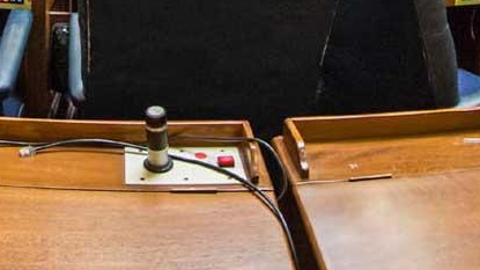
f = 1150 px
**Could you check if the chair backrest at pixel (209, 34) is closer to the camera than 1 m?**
No

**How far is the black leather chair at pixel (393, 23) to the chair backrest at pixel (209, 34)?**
0.43 m

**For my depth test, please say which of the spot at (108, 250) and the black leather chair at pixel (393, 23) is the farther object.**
The black leather chair at pixel (393, 23)

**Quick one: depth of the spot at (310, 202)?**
2.06 m

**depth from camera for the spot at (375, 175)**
2.13 m

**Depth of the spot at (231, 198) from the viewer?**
2.08 m

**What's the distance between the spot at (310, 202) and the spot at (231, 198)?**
0.14 m

